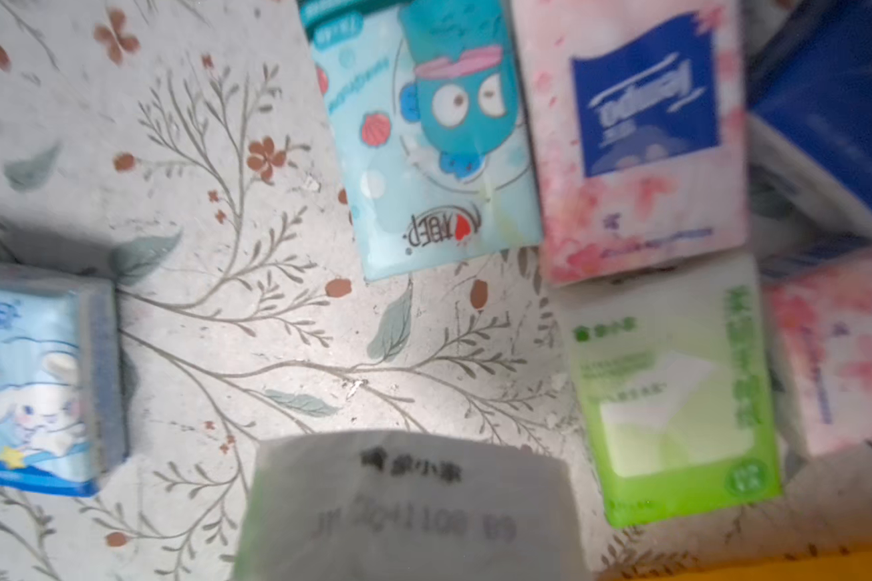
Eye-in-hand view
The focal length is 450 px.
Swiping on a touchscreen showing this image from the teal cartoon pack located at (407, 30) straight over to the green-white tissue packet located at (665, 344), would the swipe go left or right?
right
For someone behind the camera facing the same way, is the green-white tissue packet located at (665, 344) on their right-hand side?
yes
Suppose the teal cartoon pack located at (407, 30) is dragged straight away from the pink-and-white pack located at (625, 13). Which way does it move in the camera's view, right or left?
left
